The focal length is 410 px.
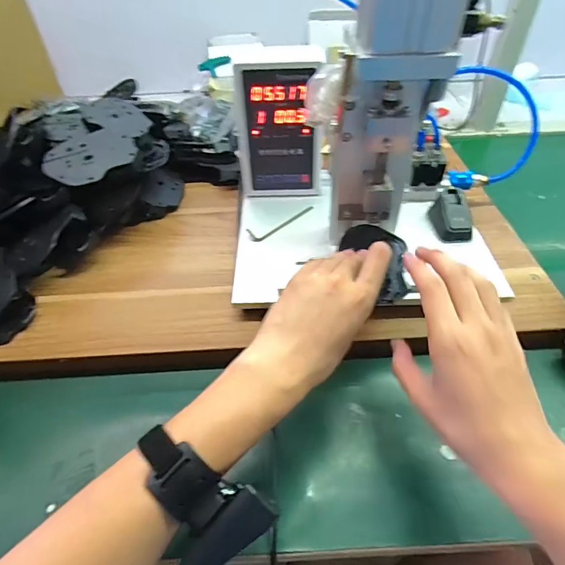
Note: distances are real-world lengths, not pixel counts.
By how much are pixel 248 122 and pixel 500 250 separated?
0.37m

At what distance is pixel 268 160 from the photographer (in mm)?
550

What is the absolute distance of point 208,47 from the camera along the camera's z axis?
958mm

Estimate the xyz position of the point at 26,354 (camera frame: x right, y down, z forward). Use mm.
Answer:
(-274, 77, 435)

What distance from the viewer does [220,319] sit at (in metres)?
0.47

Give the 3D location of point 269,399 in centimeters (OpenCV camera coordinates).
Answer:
(-0.9, 8.5, 29.6)

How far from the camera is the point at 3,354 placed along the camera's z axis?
1.416ft

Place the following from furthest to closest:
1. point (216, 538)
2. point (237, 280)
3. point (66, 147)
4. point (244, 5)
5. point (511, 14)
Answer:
1. point (244, 5)
2. point (511, 14)
3. point (66, 147)
4. point (237, 280)
5. point (216, 538)

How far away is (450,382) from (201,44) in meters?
0.97

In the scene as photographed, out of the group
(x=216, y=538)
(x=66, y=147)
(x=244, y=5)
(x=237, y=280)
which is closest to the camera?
(x=216, y=538)

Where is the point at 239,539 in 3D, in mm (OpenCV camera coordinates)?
(-28, 169, 268)

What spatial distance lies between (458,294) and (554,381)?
209mm

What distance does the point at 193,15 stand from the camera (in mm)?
916

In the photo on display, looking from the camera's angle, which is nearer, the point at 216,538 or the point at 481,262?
the point at 216,538

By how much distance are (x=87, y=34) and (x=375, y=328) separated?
91.7 cm

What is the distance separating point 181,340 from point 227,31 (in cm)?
81.2

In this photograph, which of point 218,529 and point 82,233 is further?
point 82,233

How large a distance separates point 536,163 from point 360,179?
108.9cm

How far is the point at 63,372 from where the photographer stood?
43.0cm

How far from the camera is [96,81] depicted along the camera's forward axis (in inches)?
37.02

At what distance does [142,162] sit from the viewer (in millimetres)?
551

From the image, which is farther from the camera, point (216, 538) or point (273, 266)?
point (273, 266)

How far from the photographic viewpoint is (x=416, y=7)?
0.875ft
